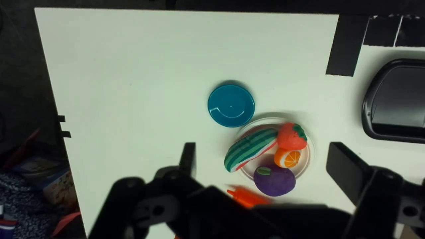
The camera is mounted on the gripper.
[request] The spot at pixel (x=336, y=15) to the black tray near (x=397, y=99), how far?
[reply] 0.20 m
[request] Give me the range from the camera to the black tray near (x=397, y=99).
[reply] 0.46 m
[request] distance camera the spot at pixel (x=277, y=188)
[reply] 0.51 m
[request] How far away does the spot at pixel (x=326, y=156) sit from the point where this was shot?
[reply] 0.54 m
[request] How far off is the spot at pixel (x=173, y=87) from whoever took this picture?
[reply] 0.53 m
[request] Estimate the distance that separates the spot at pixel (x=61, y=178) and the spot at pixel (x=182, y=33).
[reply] 0.89 m
